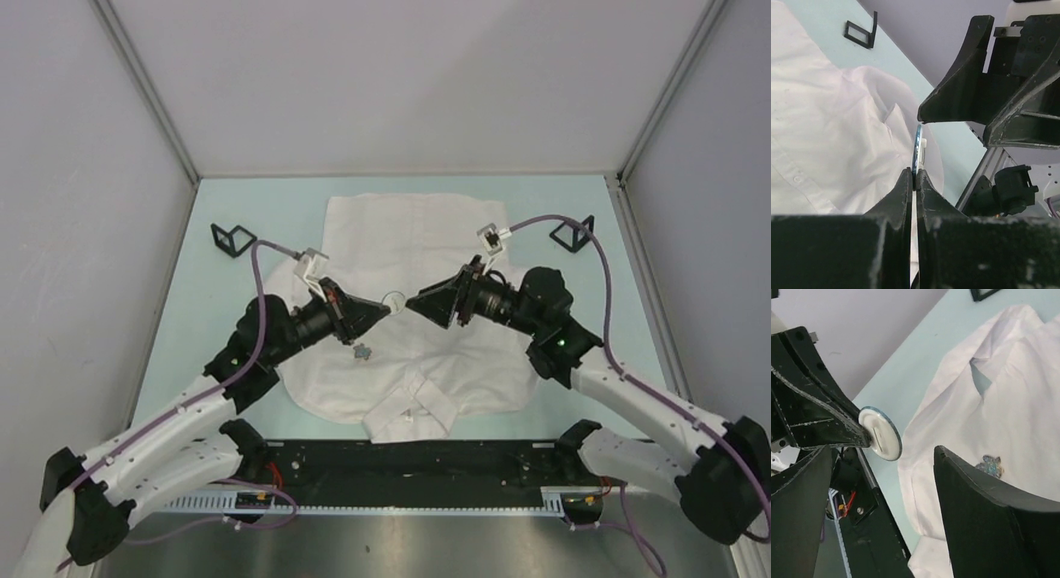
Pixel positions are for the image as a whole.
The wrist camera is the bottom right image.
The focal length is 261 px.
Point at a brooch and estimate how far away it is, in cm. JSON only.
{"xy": [880, 433], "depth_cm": 17.9}
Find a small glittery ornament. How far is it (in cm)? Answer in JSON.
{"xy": [991, 465], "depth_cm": 37.8}
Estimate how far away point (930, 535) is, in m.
0.393
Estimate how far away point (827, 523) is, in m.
0.586
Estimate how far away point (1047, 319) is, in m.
0.435
